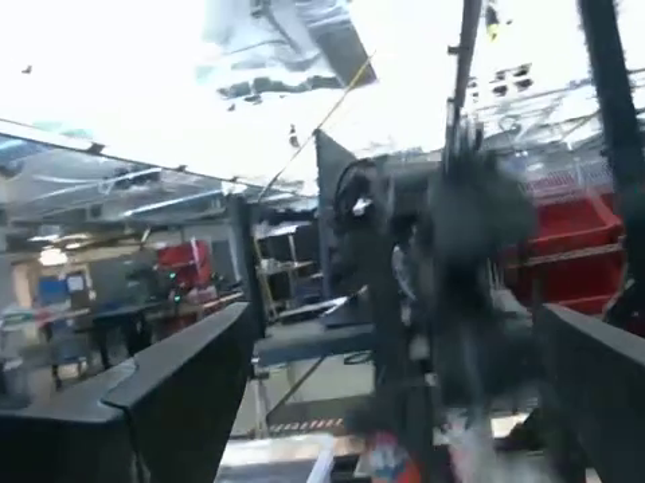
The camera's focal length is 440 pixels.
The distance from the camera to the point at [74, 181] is 485 cm.
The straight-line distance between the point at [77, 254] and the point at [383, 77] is 363 cm.
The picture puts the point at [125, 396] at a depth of 6 cm.
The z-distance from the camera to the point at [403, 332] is 60 cm.
